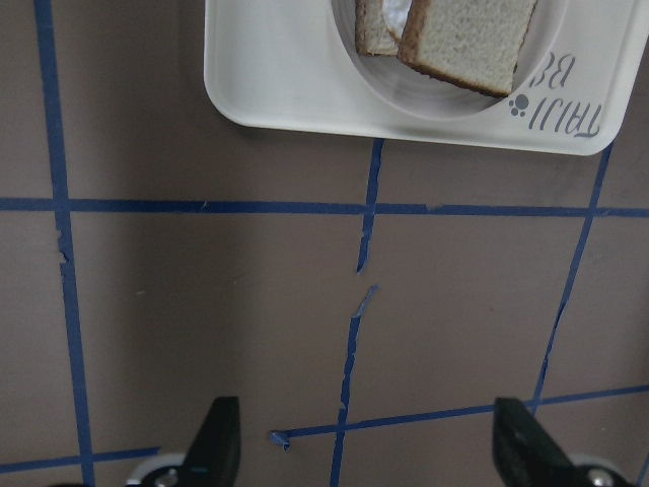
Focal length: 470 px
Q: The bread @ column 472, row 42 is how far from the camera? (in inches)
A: The bread @ column 472, row 42 sits about 13.3 in away.
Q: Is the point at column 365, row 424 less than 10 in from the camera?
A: No
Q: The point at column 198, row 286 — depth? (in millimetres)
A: It's about 391 mm away.
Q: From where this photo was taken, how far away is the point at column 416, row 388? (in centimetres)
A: 49.4 cm, roughly.
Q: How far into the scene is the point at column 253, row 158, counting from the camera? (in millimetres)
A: Its depth is about 368 mm.
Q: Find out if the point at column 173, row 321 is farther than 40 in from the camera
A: No
